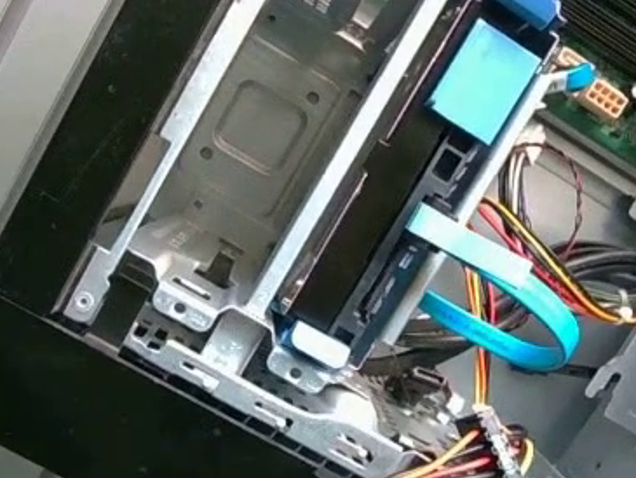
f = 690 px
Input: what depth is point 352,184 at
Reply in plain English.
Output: In this image, the depth of point 352,184 is roughly 0.192 metres.
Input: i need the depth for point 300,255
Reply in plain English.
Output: The picture puts point 300,255 at a depth of 0.192 metres.
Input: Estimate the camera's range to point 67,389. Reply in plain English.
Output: Measured from the camera, point 67,389 is 0.167 metres away.
